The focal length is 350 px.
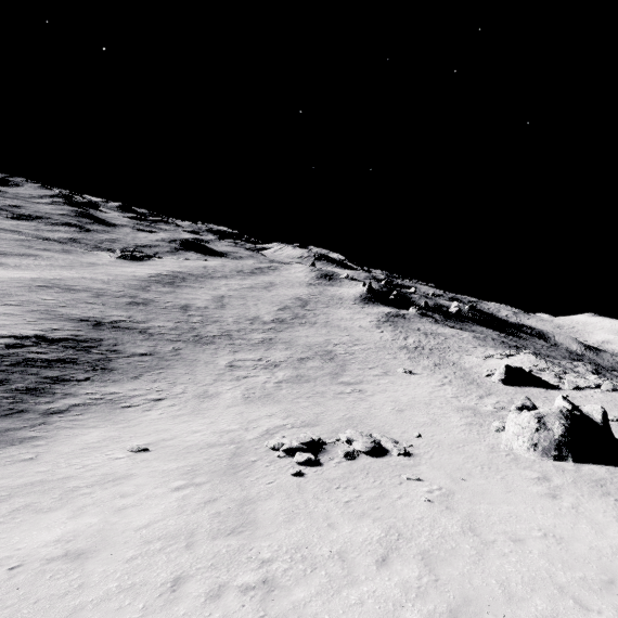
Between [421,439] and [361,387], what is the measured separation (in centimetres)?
1336

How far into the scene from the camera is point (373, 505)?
12.1m

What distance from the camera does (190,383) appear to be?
28713mm

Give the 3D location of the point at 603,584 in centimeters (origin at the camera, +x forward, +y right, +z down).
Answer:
(843, 701, 660)

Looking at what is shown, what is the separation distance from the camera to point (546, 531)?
417 inches

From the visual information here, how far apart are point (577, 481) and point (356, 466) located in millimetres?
8794

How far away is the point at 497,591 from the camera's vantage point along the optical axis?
26.9 feet

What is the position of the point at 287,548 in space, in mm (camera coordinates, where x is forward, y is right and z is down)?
(9802, -592, 6702)

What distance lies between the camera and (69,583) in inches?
331

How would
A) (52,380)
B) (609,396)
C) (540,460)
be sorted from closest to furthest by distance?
(540,460)
(52,380)
(609,396)

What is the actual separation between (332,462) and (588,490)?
9850mm

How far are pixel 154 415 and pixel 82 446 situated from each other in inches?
206

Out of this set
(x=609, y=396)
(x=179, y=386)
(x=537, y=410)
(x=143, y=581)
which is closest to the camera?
(x=143, y=581)

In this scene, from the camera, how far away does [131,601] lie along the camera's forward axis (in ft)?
26.0

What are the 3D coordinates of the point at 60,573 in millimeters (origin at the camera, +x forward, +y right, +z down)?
(8740, -6210, 6615)

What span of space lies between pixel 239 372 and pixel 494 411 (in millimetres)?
22313

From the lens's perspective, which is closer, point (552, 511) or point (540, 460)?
point (552, 511)

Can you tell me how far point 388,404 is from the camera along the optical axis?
27012mm

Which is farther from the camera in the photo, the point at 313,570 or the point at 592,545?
the point at 592,545

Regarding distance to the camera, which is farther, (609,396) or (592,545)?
(609,396)

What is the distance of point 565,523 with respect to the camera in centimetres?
1106

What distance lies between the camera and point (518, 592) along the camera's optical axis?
26.8 feet

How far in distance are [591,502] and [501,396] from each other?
2230 centimetres
